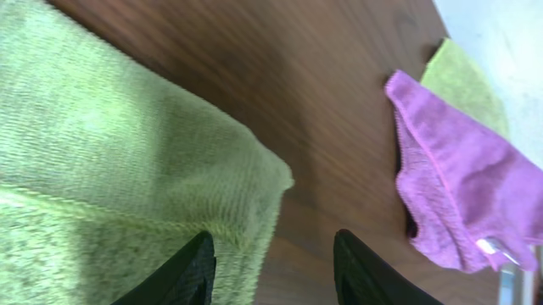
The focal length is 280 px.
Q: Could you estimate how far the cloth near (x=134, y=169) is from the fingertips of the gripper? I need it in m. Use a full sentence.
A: The gap between the jaw tips and the cloth near (x=134, y=169) is about 0.055 m.
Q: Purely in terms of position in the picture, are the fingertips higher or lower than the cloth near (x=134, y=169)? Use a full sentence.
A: The fingertips are lower in the picture.
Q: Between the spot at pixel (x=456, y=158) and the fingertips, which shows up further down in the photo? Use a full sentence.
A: The fingertips are further down in the photo.
